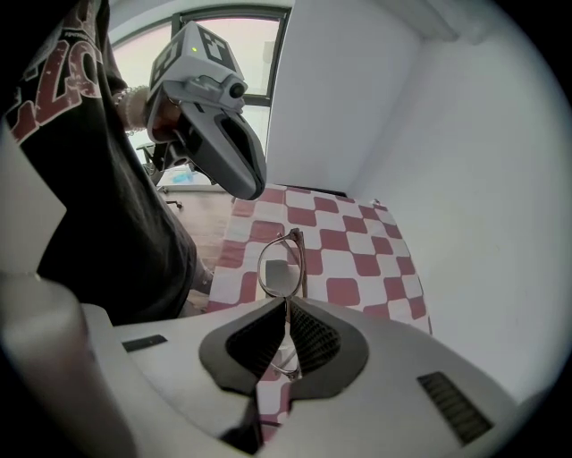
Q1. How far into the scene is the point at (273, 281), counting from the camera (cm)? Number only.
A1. 25.3

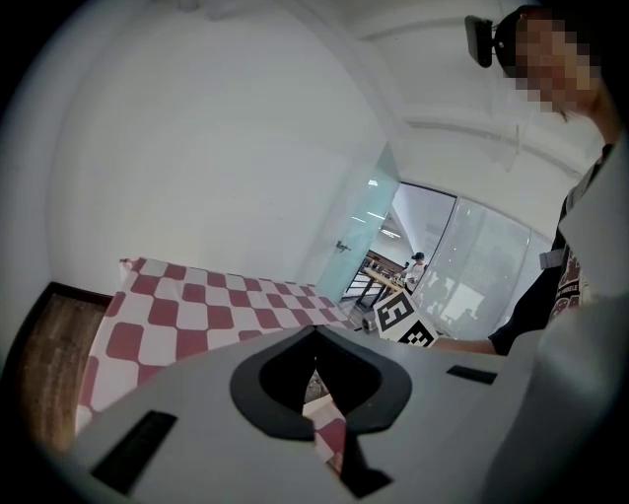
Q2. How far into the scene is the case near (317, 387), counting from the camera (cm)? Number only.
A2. 24.7

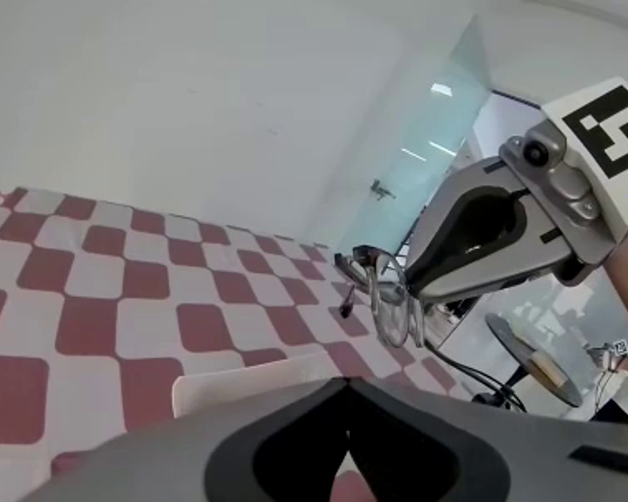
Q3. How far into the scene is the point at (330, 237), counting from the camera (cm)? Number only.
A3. 168.6

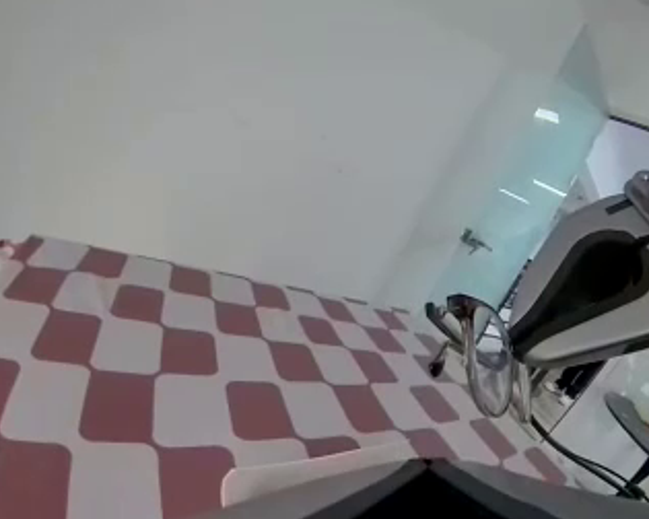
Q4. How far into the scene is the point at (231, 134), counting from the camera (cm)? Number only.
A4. 103.2

